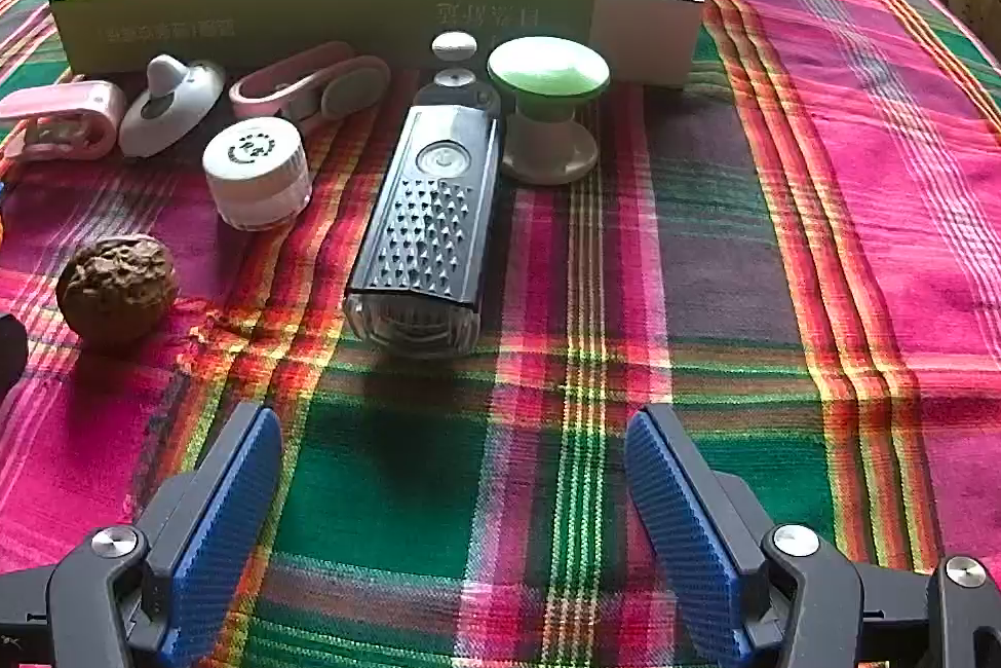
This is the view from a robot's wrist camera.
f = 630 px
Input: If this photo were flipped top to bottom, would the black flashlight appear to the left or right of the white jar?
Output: right
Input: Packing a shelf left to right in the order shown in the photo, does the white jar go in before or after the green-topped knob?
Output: before
